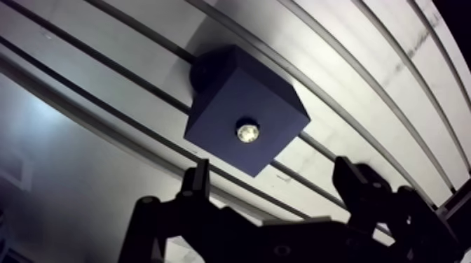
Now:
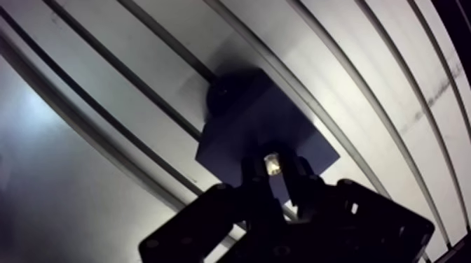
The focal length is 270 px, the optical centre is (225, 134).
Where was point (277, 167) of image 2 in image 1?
[252, 135]
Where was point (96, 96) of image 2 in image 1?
[95, 92]
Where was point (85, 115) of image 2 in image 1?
[89, 111]
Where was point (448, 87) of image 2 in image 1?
[427, 37]
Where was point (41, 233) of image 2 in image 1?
[69, 222]
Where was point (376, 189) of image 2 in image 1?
[367, 141]
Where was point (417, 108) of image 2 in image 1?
[396, 60]
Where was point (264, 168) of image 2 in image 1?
[238, 138]
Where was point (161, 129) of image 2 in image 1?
[157, 111]
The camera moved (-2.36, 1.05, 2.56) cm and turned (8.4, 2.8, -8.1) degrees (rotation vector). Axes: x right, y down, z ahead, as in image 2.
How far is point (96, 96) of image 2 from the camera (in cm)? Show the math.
In image 1: (95, 92)
Lens distortion: too large to triangulate
Depth by eye ≈ 24.3 cm
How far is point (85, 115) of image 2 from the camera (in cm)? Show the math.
In image 1: (89, 111)
Lens distortion: too large to triangulate
Depth by eye ≈ 25.4 cm
